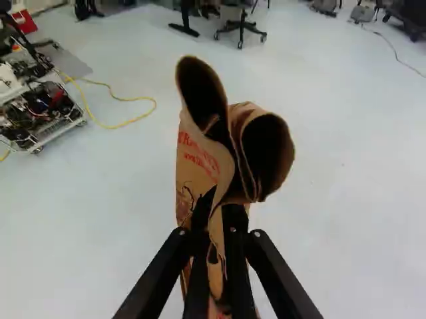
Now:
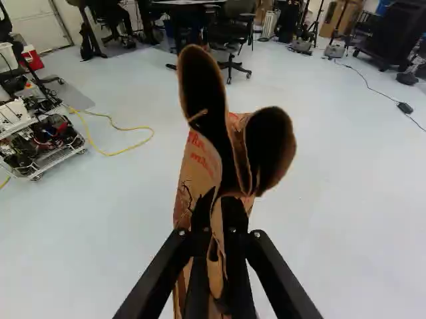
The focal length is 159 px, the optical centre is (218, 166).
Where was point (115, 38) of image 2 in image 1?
out of view
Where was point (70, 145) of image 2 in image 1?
[67, 116]
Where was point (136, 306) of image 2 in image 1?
on the gripper
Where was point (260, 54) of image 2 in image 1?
[278, 13]
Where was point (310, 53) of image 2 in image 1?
[335, 15]
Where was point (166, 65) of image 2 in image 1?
[169, 25]
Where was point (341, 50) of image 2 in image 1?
[370, 13]
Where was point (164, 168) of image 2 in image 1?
[167, 144]
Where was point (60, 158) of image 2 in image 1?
[59, 131]
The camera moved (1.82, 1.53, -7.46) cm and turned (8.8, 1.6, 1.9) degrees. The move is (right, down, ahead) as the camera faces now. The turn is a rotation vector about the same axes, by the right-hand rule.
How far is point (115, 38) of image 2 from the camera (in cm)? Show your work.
Same point in image 1: out of view, so can't triangulate
Depth ≈ 327.4 cm
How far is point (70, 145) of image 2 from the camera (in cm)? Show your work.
Same point in image 1: (67, 116)
Lens distortion: small
Without the rotation = (67, 116) rotated by (-8.8, -1.6, -1.9) degrees = (62, 146)
Parallax in x = 62 - 70 = -8 px, too small to triangulate
Depth ≈ 114.9 cm
